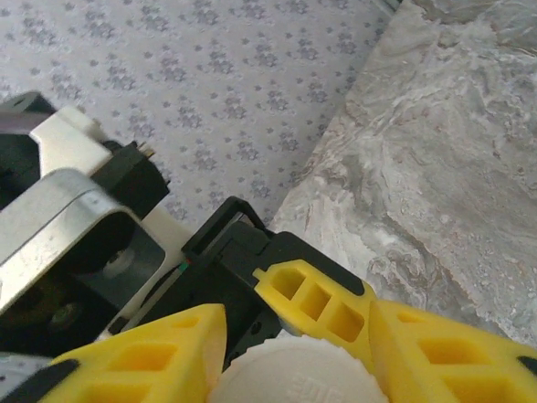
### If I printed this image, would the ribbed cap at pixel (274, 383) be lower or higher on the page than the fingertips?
Lower

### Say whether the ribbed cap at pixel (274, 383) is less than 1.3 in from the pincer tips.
Yes

